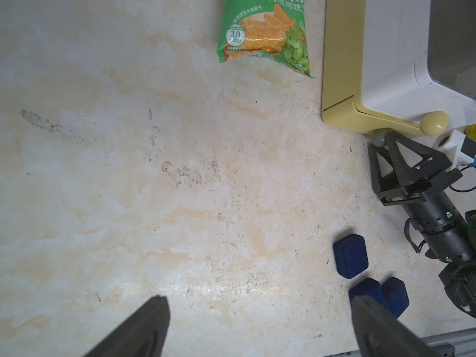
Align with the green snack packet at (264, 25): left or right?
From what I can see, right.

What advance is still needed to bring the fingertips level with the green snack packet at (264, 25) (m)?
About 0.21 metres along the axis.

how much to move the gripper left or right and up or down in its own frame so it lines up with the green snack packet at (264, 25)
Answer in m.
Move 0.01 metres right and 0.14 metres up.

